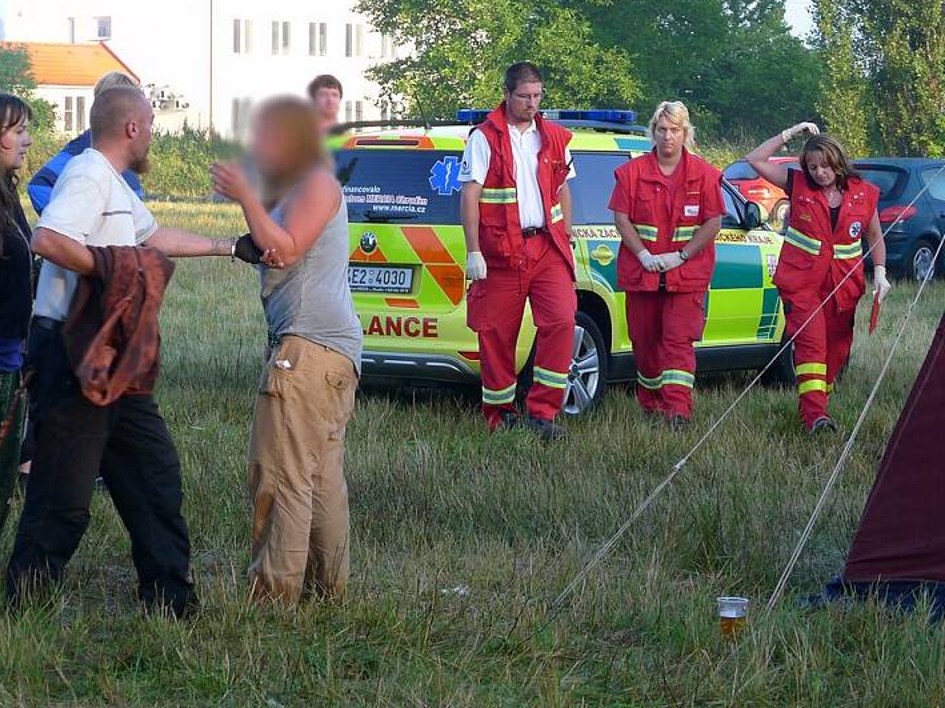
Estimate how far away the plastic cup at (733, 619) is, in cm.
963.9
